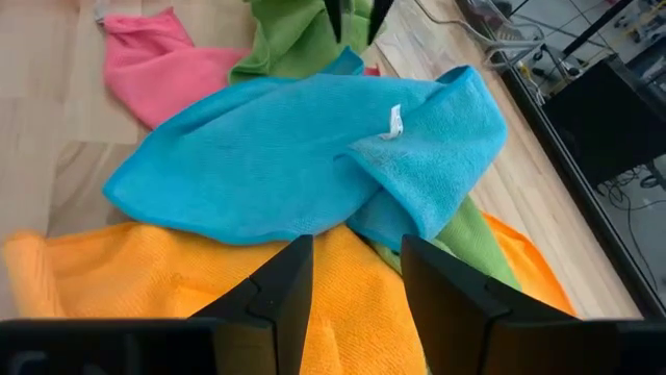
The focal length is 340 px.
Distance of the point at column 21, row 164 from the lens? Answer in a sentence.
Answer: The distance from the camera to the point at column 21, row 164 is 0.212 meters.
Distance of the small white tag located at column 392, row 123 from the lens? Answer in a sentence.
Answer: The distance from the camera to the small white tag located at column 392, row 123 is 0.219 meters.
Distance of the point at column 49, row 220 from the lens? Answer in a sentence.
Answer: The distance from the camera to the point at column 49, row 220 is 0.203 meters.
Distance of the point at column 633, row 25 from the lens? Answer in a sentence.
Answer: The distance from the camera to the point at column 633, row 25 is 2.976 meters.
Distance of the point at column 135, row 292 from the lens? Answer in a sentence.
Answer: The distance from the camera to the point at column 135, row 292 is 0.172 meters.
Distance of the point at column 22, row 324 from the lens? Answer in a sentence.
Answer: The distance from the camera to the point at column 22, row 324 is 0.034 meters.
